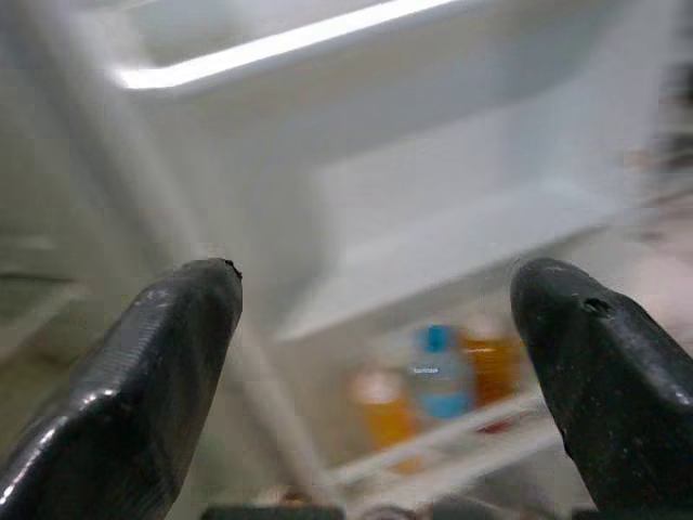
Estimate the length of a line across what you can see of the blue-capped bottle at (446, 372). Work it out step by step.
Physical size ~ 7.2 cm
Opposite edges: (410, 372), (471, 372)
Size in the image = 471 - 410 = 61 px
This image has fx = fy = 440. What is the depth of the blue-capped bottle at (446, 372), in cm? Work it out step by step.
Depth = focal length * physical size / size in the image = 440 * 7.2 / 61 = 51.9 cm
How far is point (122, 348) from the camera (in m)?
0.063
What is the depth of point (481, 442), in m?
0.535
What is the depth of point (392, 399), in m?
0.478
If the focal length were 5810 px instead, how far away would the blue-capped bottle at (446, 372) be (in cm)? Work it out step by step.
Depth = focal length * physical size / size in the image = 5810 * 7.2 / 61 = 685.8 cm
